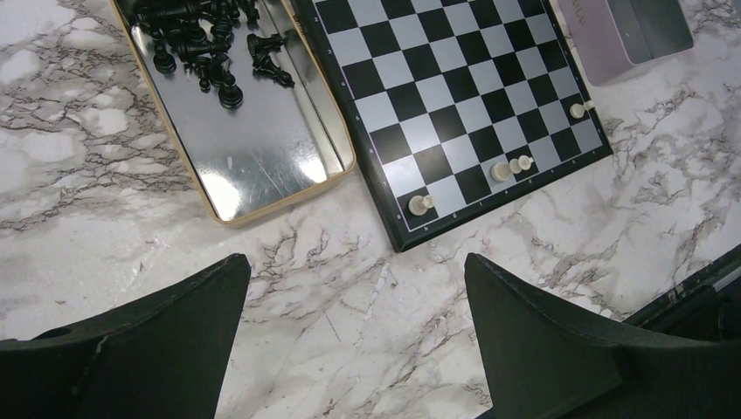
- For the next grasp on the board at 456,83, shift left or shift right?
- Looks like right.
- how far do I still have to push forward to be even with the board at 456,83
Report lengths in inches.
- 10.0 in more.
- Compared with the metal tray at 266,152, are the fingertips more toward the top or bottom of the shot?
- The fingertips are nearer the bottom of the shot than the metal tray at 266,152.
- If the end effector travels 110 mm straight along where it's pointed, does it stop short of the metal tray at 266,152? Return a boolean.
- true
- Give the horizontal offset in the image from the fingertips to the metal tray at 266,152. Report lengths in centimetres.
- For the metal tray at 266,152: 8.3 cm left.
